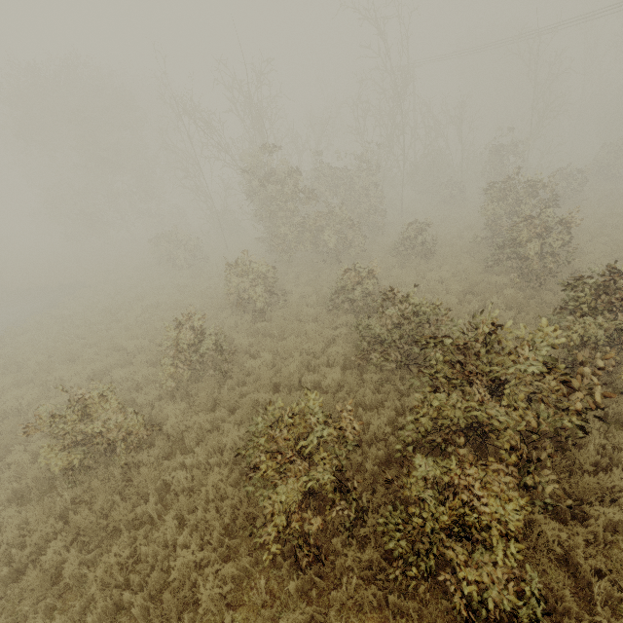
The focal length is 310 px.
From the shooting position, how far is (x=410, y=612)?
14.2 ft

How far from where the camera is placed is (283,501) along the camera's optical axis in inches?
168

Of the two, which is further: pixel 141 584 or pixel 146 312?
pixel 146 312

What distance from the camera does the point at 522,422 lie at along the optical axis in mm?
4461

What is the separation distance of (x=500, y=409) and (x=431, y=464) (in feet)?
4.37

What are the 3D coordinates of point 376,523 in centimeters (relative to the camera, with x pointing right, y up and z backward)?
(105, -343, -505)

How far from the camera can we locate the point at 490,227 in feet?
48.7

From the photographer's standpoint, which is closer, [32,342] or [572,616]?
[572,616]

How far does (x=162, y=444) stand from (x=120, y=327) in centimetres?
816

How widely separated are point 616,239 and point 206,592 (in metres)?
19.8

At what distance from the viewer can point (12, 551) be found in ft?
18.2

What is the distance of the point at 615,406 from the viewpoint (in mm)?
6367

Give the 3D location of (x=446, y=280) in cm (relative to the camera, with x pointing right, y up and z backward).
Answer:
(547, 124, -1264)

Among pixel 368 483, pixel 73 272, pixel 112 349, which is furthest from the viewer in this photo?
pixel 73 272

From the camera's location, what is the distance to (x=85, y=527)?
18.7 ft

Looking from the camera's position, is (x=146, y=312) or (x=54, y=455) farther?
(x=146, y=312)

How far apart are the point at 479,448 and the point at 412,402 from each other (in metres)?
2.66

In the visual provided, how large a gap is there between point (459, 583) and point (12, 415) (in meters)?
12.4

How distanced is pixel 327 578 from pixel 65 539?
4661 millimetres

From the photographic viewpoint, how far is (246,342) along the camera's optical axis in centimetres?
1081

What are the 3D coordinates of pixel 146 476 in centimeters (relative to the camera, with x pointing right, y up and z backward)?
(-334, -334, -631)

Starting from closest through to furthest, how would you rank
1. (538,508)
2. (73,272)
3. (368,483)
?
(538,508), (368,483), (73,272)

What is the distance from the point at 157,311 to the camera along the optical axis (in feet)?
48.1
